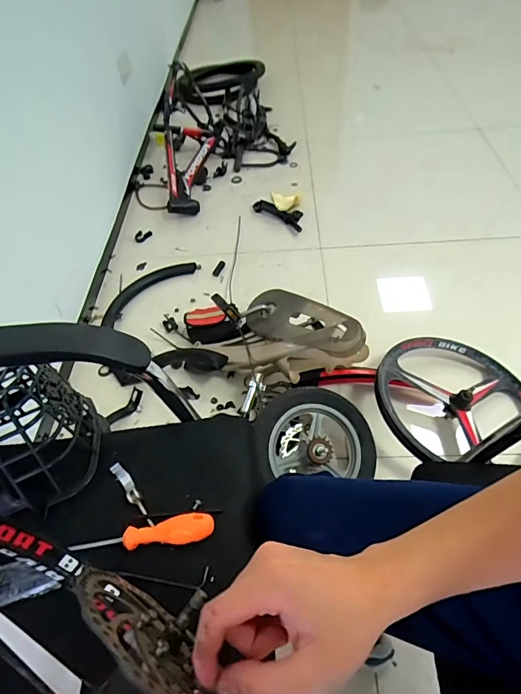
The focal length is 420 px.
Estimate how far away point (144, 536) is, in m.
0.48
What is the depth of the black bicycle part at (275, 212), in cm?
160.0
